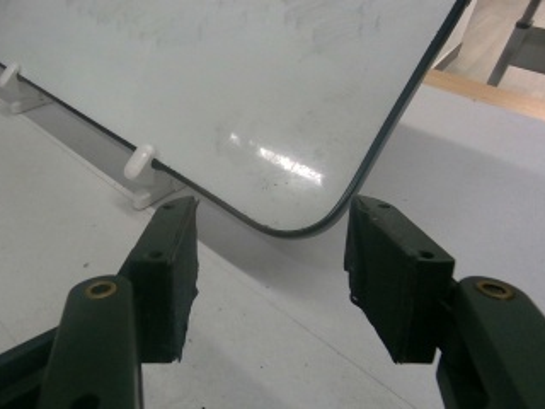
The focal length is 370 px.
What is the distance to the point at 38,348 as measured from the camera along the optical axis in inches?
2.35

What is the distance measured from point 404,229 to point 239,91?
0.141 metres

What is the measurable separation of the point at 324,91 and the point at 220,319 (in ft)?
0.396

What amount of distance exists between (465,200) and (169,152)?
0.628 ft

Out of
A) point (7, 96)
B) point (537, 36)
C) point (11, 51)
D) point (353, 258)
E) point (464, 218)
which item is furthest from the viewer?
point (537, 36)

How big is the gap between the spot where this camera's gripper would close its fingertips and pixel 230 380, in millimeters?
81

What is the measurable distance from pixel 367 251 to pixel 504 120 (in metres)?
0.312

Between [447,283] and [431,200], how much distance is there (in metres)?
0.190

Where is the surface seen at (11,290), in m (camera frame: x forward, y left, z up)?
(0.173, 0.130, -0.043)

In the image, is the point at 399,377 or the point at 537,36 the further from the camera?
the point at 537,36

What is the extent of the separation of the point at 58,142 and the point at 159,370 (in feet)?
0.648

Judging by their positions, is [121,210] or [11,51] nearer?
[121,210]

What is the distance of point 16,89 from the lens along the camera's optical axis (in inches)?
10.95

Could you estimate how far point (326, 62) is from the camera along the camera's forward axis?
186 mm

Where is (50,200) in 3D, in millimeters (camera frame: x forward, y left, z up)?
(220, 140, 3)

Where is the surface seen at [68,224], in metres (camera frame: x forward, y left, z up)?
(0.208, 0.120, -0.012)

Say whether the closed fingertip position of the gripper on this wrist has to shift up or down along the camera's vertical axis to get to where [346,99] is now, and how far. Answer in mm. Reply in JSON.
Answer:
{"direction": "up", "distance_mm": 56}

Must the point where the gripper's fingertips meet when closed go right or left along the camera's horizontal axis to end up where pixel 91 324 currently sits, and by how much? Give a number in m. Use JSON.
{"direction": "left", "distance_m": 0.028}

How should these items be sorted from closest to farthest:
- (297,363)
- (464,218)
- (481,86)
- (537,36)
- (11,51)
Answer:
(297,363) → (464,218) → (11,51) → (481,86) → (537,36)

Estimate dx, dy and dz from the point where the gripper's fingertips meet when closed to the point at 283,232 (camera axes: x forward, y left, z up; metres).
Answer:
(0.062, -0.006, -0.007)

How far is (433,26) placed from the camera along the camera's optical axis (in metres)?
0.173

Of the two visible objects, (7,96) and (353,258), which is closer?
(353,258)

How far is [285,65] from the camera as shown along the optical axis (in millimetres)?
193

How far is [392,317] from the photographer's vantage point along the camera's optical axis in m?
0.081

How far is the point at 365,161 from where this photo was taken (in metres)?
0.168

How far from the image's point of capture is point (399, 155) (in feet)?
0.934

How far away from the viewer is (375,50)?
0.588ft
